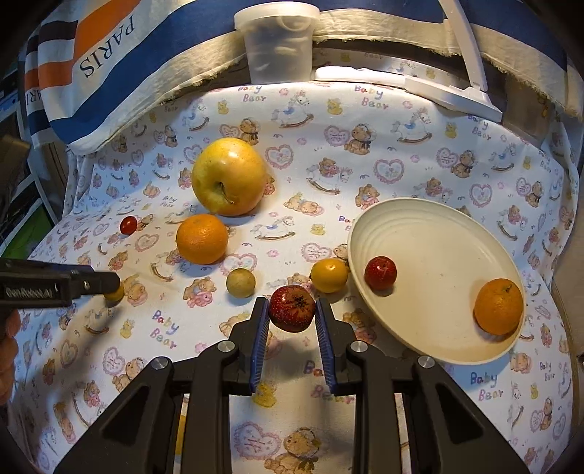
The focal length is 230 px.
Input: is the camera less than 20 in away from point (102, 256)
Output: Yep.
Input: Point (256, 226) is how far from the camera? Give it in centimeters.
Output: Somewhere near 24.4 cm.
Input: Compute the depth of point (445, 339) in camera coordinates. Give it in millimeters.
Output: 131 mm from the camera.
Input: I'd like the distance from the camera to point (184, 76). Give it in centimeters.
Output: Roughly 18.5 cm from the viewpoint.
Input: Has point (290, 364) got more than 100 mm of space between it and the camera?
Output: Yep.
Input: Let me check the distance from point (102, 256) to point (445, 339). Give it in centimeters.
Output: About 38.0 cm apart.
